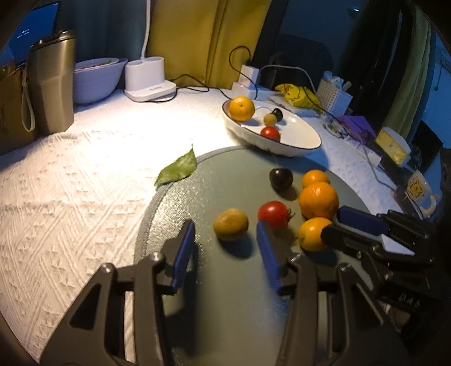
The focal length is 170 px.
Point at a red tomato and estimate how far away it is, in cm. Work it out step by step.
Location: (270, 132)
Edge pixels: (261, 129), (280, 136)
Apparent size = sqrt((280 - 261)^2 + (136 - 129)^2) = 20 px
Actual size ≈ 2.8 cm
Distance from the camera = focal length * actual size / apparent size = 170 * 2.8 / 20 = 23.8 cm
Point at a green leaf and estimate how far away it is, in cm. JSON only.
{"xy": [182, 168], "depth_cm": 18.1}
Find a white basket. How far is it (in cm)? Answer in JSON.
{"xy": [335, 100], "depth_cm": 42.3}
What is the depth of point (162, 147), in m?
0.203
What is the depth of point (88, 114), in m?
0.220
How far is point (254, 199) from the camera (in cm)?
17.5
